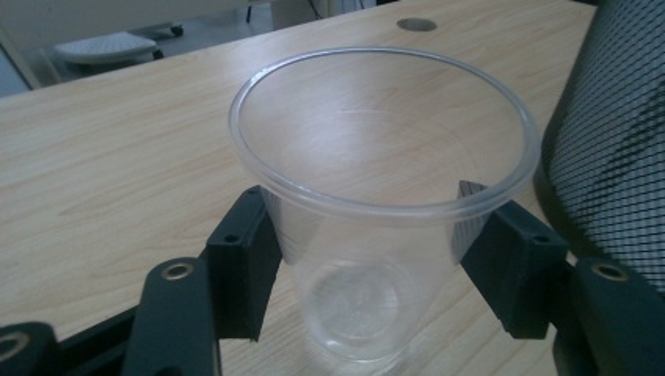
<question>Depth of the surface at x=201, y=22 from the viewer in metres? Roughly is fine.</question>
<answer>2.05 meters</answer>
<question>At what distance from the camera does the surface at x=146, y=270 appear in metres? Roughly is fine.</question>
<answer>0.17 meters</answer>
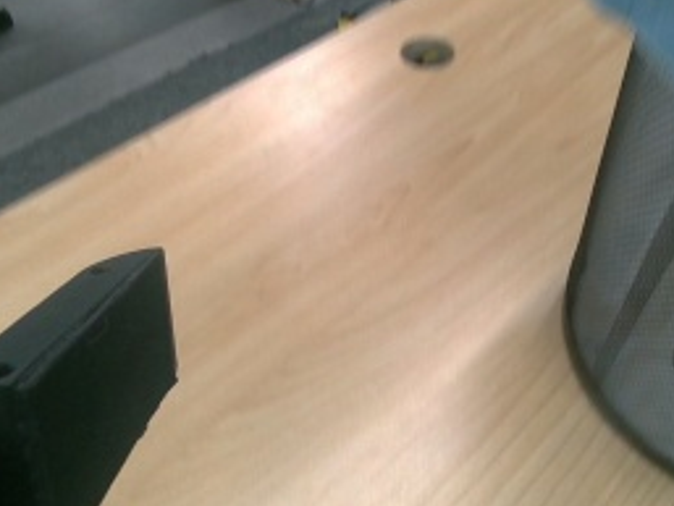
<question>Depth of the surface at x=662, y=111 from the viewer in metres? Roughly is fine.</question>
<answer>0.18 meters</answer>
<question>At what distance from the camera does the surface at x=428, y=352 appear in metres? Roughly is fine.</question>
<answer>0.32 meters</answer>
